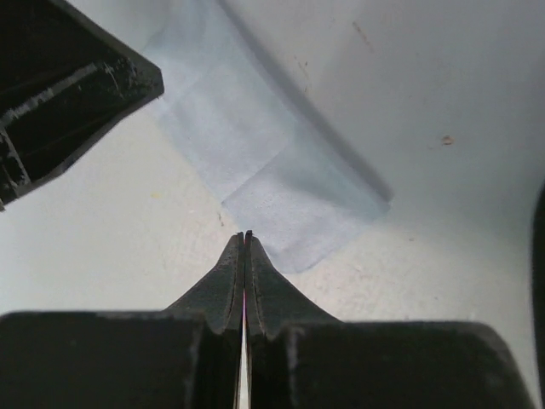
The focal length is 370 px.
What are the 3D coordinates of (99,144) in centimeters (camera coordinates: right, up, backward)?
(-10.3, 3.5, -21.0)

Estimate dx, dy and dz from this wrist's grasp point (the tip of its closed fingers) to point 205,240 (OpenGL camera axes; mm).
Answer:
(-26, -4, -57)

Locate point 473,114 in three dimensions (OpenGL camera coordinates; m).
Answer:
(0.082, 0.037, -0.156)

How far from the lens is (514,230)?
16.2 centimetres

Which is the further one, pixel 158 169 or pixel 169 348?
pixel 158 169

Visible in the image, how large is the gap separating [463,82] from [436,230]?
0.210 ft

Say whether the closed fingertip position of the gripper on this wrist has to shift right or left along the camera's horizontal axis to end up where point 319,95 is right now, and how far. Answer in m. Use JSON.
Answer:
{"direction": "right", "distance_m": 0.033}

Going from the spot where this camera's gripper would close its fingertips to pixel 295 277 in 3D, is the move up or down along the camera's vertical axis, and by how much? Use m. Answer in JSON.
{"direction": "down", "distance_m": 0.022}

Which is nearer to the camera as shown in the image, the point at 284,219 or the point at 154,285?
the point at 284,219

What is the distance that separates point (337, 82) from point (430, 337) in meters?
0.150

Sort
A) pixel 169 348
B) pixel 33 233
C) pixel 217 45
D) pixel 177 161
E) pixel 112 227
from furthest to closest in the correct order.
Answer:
pixel 33 233 → pixel 112 227 → pixel 177 161 → pixel 217 45 → pixel 169 348

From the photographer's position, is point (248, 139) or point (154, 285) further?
point (154, 285)

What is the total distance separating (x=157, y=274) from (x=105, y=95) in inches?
4.77

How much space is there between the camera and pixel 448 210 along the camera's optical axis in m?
0.168

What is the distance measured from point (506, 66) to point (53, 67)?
0.167 meters

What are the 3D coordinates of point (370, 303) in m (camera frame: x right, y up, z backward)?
(0.049, -0.050, -0.188)

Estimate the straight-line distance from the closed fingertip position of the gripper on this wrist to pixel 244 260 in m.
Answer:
0.035

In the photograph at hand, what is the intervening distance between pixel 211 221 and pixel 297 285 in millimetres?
58

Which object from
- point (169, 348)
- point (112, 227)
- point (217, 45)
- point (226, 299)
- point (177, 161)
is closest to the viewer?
point (169, 348)

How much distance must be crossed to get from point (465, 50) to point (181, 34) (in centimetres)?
12.8

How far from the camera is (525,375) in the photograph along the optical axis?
0.176 meters

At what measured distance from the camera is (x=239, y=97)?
180 millimetres

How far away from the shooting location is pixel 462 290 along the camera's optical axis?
6.87 inches

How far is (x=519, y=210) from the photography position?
160mm

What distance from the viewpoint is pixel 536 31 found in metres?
0.144

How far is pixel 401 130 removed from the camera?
165 millimetres

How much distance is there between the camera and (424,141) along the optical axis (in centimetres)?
16.3
